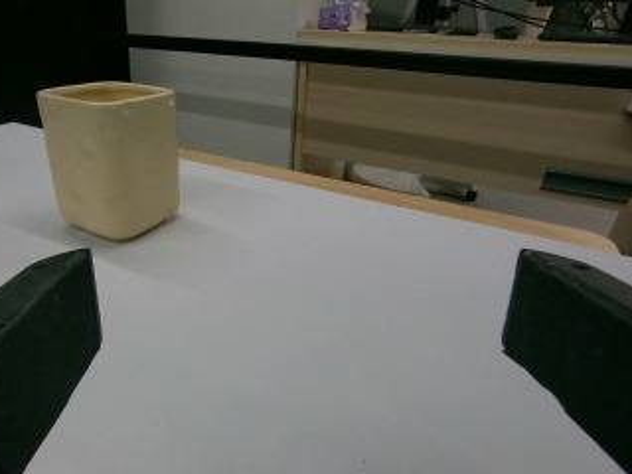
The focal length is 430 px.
The cream ceramic cup is roughly 96 millimetres across.
The depth of the cream ceramic cup is 290 millimetres.
